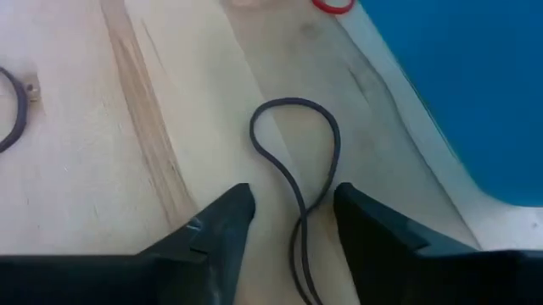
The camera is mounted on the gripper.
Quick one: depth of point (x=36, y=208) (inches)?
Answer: approximately 3 in
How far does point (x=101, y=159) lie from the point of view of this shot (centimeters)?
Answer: approximately 9 cm
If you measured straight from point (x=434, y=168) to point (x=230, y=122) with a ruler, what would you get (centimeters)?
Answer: approximately 8 cm
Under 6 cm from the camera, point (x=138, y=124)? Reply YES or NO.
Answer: NO
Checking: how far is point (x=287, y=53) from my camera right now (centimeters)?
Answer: approximately 11 cm
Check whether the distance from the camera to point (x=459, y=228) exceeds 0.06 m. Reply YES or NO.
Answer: YES
